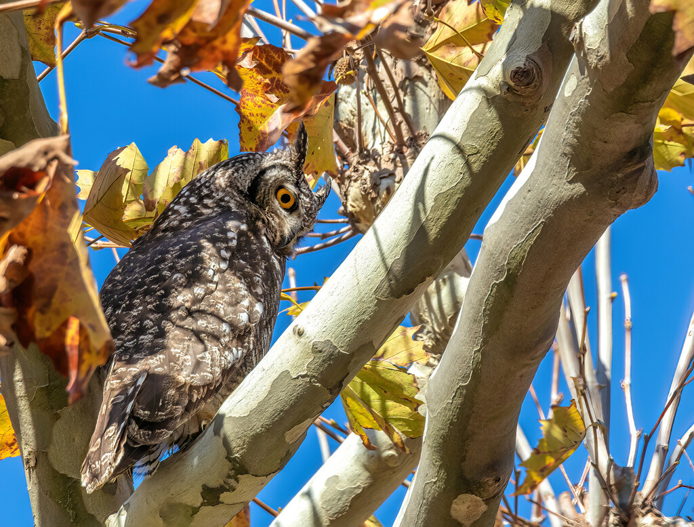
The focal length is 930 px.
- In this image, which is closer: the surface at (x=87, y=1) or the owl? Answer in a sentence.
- Comparing how far the surface at (x=87, y=1) and the owl are from the camera, the nearer is the surface at (x=87, y=1).
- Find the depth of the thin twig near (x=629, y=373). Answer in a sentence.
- Relative to the camera, the thin twig near (x=629, y=373) sits at a depth of 1.124 m.
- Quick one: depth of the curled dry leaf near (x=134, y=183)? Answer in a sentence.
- The curled dry leaf near (x=134, y=183) has a depth from the camera of 1.056 m.
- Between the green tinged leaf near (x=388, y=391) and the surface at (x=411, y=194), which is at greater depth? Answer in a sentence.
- When the green tinged leaf near (x=388, y=391) and the surface at (x=411, y=194) are compared by camera distance, the farther is the green tinged leaf near (x=388, y=391).
